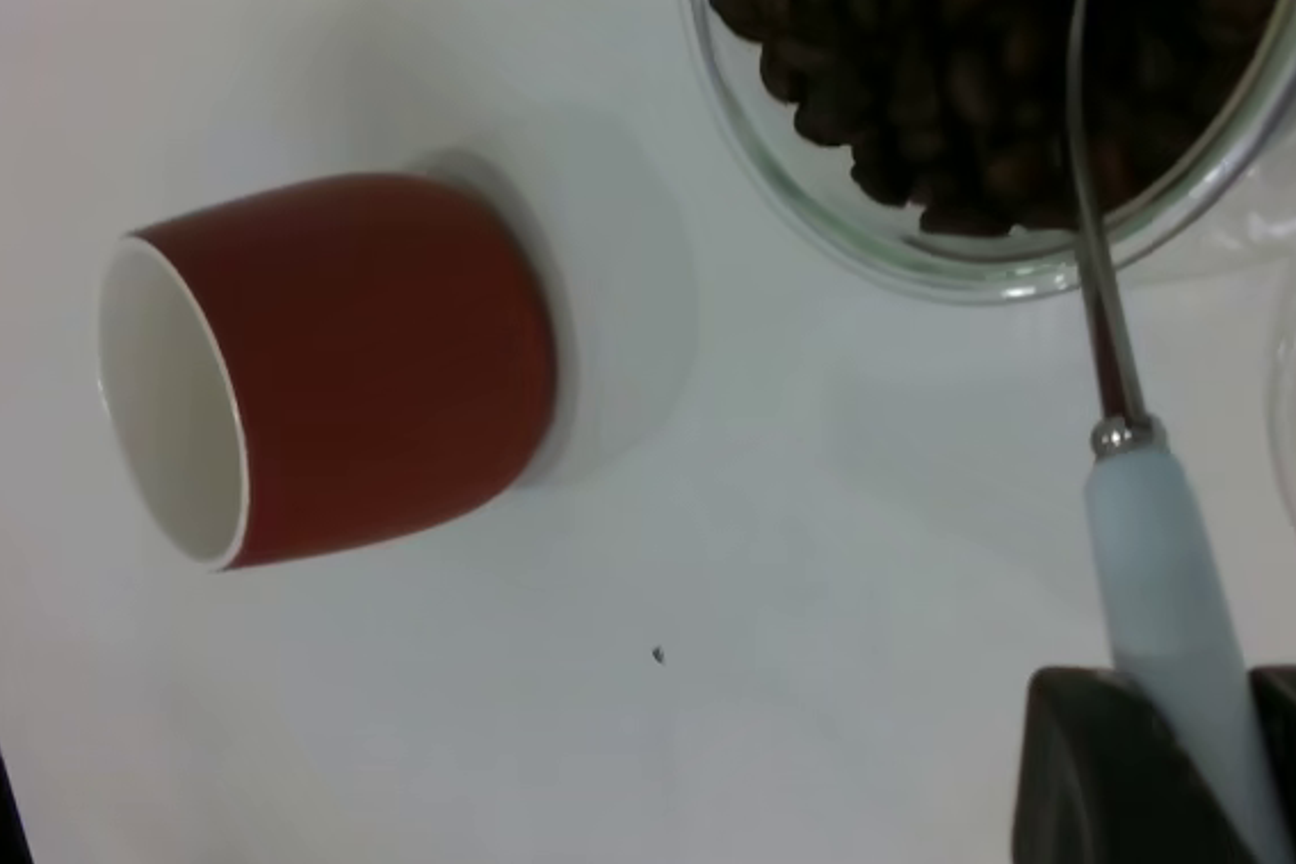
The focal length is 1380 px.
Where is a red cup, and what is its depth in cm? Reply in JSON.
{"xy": [329, 347], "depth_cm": 30.3}
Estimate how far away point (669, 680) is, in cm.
35.0
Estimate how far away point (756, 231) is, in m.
0.290
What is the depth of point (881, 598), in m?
0.289
